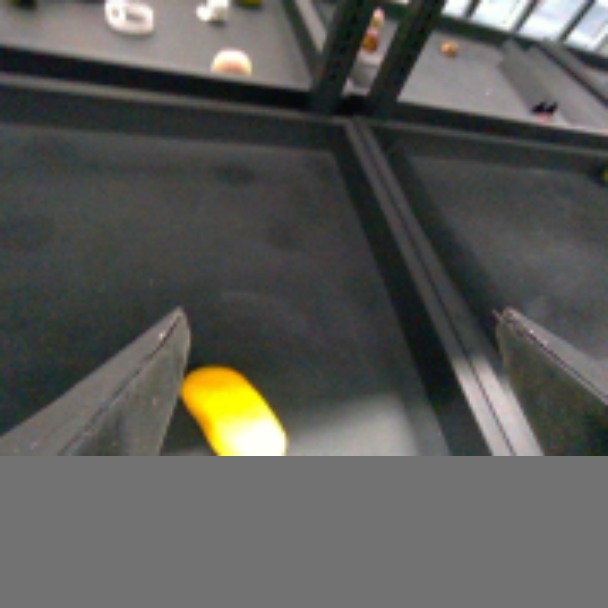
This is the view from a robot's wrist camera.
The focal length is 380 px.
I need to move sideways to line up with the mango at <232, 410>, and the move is 8 cm to the left.
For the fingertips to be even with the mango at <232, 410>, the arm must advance 14 cm.
